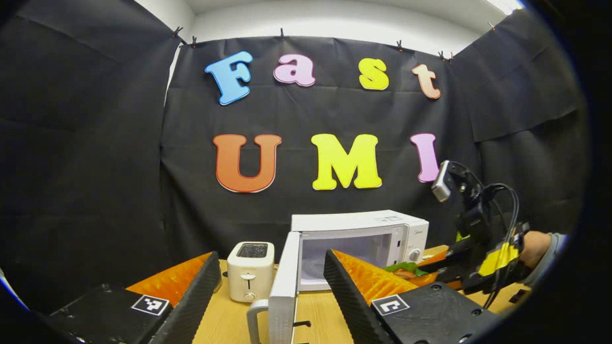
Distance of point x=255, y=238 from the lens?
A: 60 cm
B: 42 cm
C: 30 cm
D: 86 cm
D
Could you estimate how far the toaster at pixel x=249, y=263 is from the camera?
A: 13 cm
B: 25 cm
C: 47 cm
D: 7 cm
C
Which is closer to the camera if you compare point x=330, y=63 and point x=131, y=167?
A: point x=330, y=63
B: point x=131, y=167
B
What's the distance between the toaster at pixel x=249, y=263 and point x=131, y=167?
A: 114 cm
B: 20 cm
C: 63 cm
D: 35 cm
C
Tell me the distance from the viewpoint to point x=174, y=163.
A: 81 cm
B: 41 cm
A
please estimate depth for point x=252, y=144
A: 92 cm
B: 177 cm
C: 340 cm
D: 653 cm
A
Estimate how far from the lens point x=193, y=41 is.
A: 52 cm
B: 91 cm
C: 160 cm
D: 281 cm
B
